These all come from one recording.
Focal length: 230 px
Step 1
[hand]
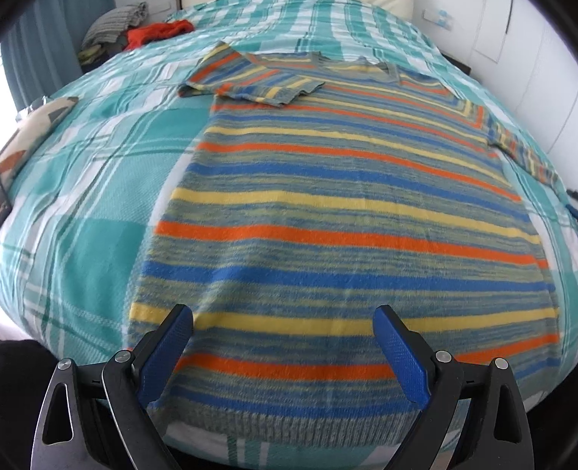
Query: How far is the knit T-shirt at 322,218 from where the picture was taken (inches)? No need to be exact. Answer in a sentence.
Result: The knit T-shirt at 322,218 is at a depth of 6 in.
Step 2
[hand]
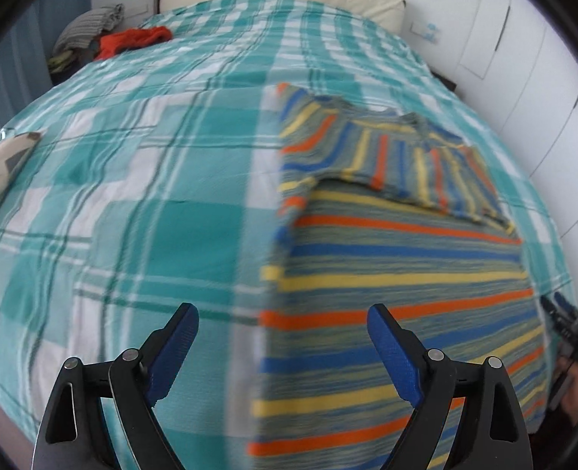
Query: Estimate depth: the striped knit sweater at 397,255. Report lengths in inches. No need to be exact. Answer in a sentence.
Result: The distance between the lens and the striped knit sweater at 397,255 is 7 in.
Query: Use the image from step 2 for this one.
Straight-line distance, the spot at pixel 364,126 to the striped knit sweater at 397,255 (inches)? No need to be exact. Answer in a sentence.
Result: The real-world distance between the spot at pixel 364,126 and the striped knit sweater at 397,255 is approximately 8 in.
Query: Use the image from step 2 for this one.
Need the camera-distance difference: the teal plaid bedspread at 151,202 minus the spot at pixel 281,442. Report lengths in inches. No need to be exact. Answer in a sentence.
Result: The teal plaid bedspread at 151,202 is more remote from the camera than the spot at pixel 281,442 by 3 in.
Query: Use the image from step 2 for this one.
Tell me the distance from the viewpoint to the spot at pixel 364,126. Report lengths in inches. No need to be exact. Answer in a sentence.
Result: Judging by eye, the spot at pixel 364,126 is 11 in from the camera.
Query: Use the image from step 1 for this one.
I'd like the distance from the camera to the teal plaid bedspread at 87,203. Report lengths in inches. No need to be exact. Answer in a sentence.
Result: Looking through the camera, the teal plaid bedspread at 87,203 is about 6 in away.
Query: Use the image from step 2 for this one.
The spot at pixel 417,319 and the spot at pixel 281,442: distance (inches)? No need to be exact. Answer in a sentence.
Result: A string stretched from the spot at pixel 417,319 to the spot at pixel 281,442 would measure 5 in.
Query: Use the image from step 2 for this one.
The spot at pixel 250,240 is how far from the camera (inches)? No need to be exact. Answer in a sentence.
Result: Relative to the camera, the spot at pixel 250,240 sits at a depth of 7 in.
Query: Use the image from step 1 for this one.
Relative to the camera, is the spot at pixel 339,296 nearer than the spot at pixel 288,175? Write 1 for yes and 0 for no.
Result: 1
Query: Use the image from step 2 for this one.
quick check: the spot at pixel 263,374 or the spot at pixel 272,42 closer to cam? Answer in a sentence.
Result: Between the spot at pixel 272,42 and the spot at pixel 263,374, the nearer to the camera turns out to be the spot at pixel 263,374.
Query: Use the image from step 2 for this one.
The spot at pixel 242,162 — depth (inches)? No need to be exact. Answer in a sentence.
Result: The spot at pixel 242,162 lies at roughly 8 in from the camera.
